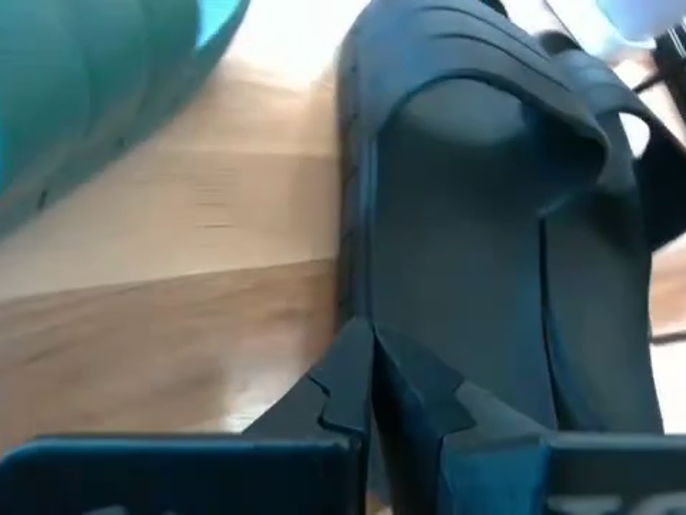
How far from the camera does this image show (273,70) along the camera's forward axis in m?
0.190

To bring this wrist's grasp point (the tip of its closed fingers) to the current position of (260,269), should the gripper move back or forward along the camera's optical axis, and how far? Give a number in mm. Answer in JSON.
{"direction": "forward", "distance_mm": 47}

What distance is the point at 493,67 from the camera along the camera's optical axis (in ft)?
0.582

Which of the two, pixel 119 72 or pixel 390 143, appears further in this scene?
pixel 390 143

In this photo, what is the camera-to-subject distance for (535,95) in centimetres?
18.2

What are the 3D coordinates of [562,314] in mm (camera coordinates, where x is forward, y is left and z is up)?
(202, -95, -25)

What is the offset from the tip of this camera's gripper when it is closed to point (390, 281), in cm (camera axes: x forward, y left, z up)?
(5.4, -0.8, 1.2)

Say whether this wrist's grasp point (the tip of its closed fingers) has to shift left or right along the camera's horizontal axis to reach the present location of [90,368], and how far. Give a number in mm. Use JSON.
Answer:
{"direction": "left", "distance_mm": 75}

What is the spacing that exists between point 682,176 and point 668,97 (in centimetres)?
28.2

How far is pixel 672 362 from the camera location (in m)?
0.292

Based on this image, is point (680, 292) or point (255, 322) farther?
point (680, 292)

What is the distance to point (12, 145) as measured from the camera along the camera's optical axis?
0.278 feet

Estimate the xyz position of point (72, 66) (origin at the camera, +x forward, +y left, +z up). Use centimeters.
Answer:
(9.2, 5.5, 3.8)

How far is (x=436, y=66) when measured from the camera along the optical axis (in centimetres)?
17.0

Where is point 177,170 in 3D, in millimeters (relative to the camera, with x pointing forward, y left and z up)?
(152, 55, 29)

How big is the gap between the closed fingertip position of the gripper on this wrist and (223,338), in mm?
56

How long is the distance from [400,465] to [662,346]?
287 millimetres

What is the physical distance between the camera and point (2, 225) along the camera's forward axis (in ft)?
0.363

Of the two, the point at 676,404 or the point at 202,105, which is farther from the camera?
the point at 676,404

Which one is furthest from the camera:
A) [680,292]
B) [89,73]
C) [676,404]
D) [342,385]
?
[680,292]

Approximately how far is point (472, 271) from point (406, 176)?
0.150 feet

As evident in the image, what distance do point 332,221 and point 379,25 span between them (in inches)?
3.51

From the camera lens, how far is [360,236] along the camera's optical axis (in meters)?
0.157

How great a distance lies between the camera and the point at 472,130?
208mm

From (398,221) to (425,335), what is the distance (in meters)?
0.043

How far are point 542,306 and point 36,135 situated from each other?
188 millimetres

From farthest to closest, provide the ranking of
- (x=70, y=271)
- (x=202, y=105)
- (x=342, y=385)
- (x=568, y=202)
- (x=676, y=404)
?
(x=676, y=404) > (x=568, y=202) > (x=202, y=105) > (x=70, y=271) > (x=342, y=385)
